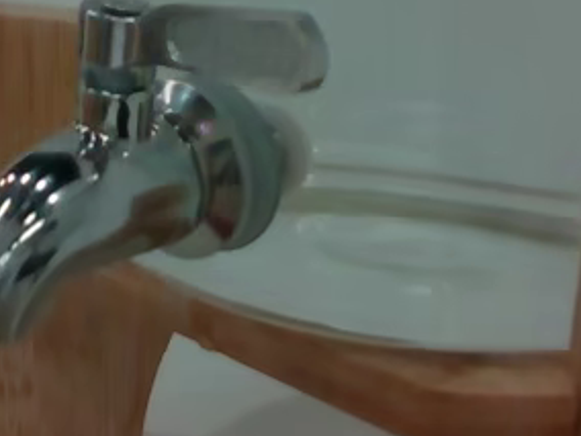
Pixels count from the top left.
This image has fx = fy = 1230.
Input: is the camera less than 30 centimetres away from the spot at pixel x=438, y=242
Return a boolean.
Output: true
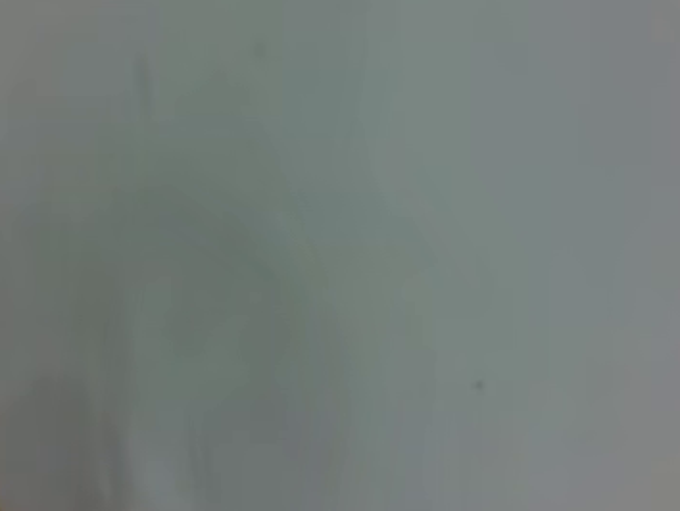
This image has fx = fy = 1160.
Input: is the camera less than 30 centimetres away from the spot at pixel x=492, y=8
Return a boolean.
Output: false
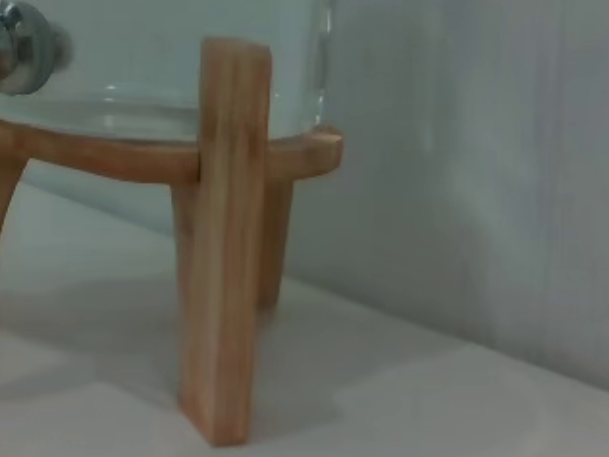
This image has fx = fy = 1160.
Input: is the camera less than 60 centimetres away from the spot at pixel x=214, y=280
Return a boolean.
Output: true
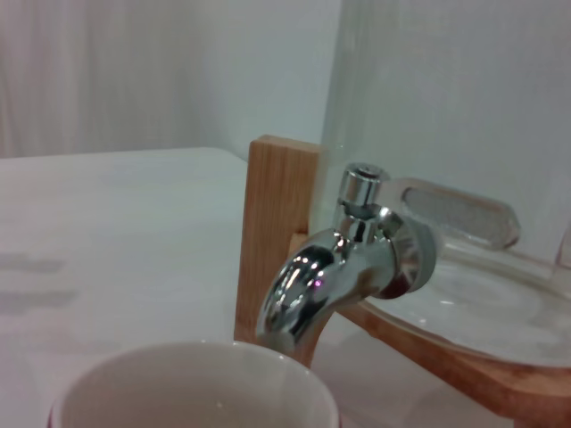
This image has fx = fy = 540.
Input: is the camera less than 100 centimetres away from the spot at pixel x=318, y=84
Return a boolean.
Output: true
